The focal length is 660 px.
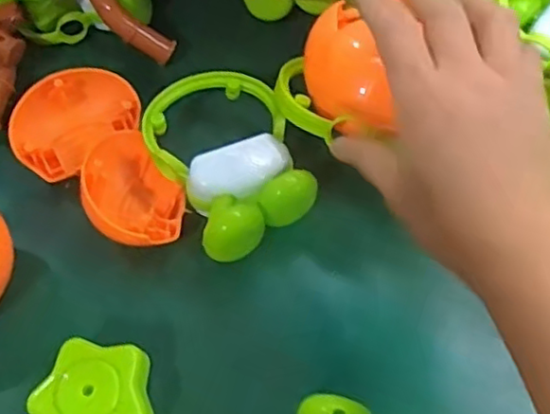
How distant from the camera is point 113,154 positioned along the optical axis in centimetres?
44.9

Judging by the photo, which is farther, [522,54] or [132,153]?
[132,153]

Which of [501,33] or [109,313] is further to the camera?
[109,313]

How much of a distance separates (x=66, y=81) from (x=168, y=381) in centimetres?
22.0

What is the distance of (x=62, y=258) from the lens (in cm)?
44.4

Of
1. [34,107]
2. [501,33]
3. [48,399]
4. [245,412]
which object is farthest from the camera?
[34,107]

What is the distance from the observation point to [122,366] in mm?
369

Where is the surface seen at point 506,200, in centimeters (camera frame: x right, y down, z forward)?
(9.2, -0.3, 26.5)

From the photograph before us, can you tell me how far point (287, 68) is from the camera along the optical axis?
428mm

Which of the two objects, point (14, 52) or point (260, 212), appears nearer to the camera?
point (260, 212)

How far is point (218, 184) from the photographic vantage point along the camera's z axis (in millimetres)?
424

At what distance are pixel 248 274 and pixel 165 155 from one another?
0.10m

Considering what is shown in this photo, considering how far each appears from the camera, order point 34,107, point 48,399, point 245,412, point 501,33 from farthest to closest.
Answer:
1. point 34,107
2. point 245,412
3. point 48,399
4. point 501,33

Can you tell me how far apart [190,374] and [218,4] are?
33.4 centimetres

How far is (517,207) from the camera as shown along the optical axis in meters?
0.26

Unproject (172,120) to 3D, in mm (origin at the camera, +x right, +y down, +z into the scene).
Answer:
(-78, -66, 499)

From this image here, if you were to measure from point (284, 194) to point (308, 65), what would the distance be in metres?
0.08

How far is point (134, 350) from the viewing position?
37.8cm

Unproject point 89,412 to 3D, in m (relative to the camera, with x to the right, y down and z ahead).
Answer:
(-0.101, 0.112, 0.356)

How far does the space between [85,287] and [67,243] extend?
37 millimetres

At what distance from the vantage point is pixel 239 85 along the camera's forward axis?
0.47 m

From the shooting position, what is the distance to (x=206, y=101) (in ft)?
1.65

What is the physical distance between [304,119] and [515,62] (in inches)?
5.36
